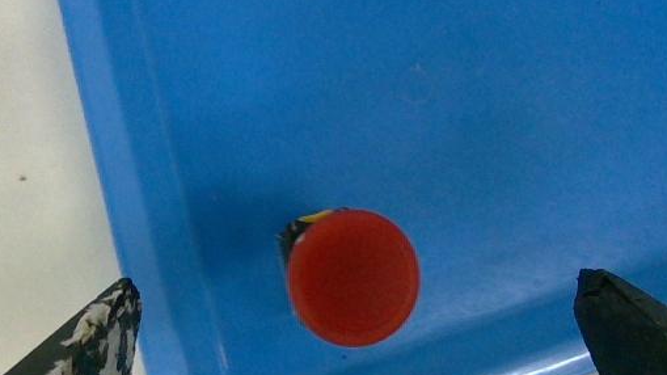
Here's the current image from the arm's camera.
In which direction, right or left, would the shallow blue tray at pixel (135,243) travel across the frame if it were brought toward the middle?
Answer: right
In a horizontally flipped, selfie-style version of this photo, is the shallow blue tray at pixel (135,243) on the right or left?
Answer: right
